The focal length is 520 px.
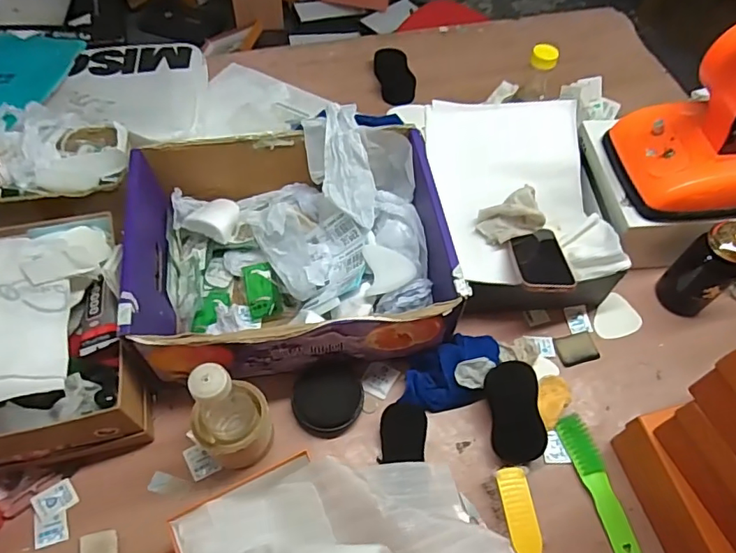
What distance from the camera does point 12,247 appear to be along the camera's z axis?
0.676 meters

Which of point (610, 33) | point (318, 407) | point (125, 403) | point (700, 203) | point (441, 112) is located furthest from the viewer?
point (610, 33)

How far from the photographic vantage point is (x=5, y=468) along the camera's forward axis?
61.7cm

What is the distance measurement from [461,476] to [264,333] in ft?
1.026

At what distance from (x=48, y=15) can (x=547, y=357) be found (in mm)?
2396

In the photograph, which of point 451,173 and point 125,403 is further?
point 451,173

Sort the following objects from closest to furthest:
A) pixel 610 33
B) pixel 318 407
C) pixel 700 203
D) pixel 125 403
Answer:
pixel 125 403 < pixel 318 407 < pixel 700 203 < pixel 610 33

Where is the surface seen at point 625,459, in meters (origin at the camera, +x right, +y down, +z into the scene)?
(0.338, 0.241, 0.650)

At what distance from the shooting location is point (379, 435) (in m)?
0.677

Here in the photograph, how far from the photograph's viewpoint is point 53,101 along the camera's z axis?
96.0cm

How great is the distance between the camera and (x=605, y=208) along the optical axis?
790mm

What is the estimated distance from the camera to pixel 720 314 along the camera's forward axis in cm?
78.9

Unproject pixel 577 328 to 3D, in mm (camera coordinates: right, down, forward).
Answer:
(318, 82, 780)

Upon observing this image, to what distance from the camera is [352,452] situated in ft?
2.192

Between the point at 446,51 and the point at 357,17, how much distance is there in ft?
4.363

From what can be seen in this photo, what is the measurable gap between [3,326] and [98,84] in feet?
1.952

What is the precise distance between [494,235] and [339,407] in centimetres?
33.9

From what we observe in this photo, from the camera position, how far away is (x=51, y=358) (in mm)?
563

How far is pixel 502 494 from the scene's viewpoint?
608 millimetres

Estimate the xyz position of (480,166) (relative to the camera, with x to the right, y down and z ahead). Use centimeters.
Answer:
(17.9, -16.8, 85.3)

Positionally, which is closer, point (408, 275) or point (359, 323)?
point (359, 323)

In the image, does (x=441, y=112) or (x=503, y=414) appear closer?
(x=503, y=414)

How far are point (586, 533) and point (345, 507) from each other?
12.50 inches
